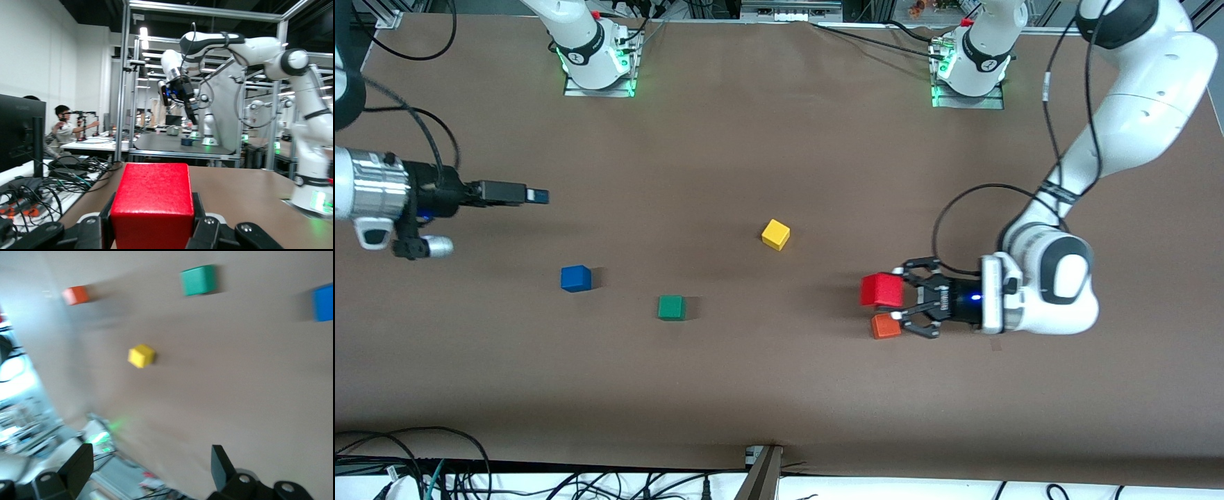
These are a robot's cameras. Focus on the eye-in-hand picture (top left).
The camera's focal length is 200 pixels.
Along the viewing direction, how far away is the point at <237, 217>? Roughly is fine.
It's roughly 0.79m from the lens.
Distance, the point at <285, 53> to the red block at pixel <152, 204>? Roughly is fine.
roughly 0.90m
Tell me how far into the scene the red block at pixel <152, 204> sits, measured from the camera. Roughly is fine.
Its depth is about 0.12m.
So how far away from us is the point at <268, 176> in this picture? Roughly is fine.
The point at <268, 176> sits about 1.42m away.
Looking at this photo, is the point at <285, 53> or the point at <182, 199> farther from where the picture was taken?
It's the point at <285, 53>.
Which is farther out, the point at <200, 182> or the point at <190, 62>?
Probably the point at <200, 182>.
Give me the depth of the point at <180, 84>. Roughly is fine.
The point at <180, 84> sits about 0.88m away.
